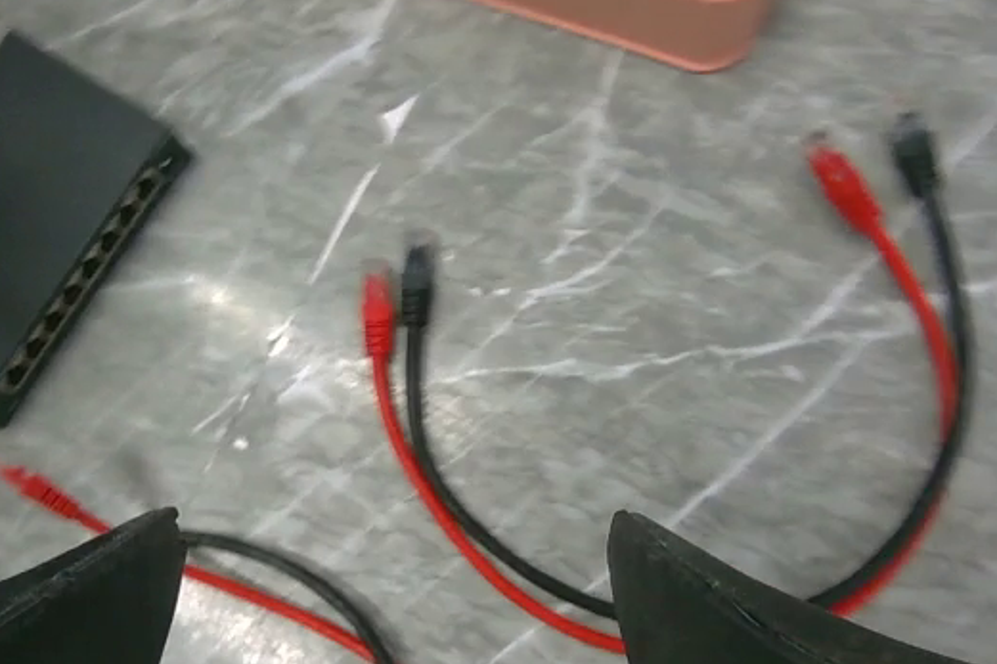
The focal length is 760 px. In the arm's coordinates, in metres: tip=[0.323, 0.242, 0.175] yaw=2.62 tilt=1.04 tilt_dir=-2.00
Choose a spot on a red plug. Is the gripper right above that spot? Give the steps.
Red plug: pixel (844, 184)
Where the gripper would land: (472, 546)
Error right in the image ≈ 0.148 m
Error up in the image ≈ 0.138 m
Image right, in the arm's axes = (cos(yaw), sin(yaw)) = (cos(2.62), sin(2.62)) = (-0.867, 0.498)
Image up, in the arm's axes = (-sin(yaw), cos(yaw)) = (-0.498, -0.867)
Move = error right * image right + error up * image up = 0.148 * (-0.867, 0.498) + 0.138 * (-0.498, -0.867) = (-0.197, -0.046) m
New position = tip + move = (0.323, 0.242) + (-0.197, -0.046) = (0.126, 0.196) m
Distance to move = sqrt((-0.197)^2 + (-0.046)^2) = 0.202 m
Lined up (within 0.02 m)? 0.202 >= 0.02, so no
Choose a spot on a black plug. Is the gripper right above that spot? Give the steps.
Black plug: pixel (911, 140)
Where the gripper would land: (472, 546)
Error right in the image ≈ 0.175 m
Error up in the image ≈ 0.156 m
Image right, in the arm's axes = (cos(yaw), sin(yaw)) = (cos(2.62), sin(2.62)) = (-0.867, 0.498)
Image up, in the arm's axes = (-sin(yaw), cos(yaw)) = (-0.498, -0.867)
Move = error right * image right + error up * image up = 0.175 * (-0.867, 0.498) + 0.156 * (-0.498, -0.867) = (-0.229, -0.048) m
New position = tip + move = (0.323, 0.242) + (-0.229, -0.048) = (0.094, 0.194) m
Distance to move = sqrt((-0.229)^2 + (-0.048)^2) = 0.234 m
Lined up (within 0.02 m)? 0.234 >= 0.02, so no
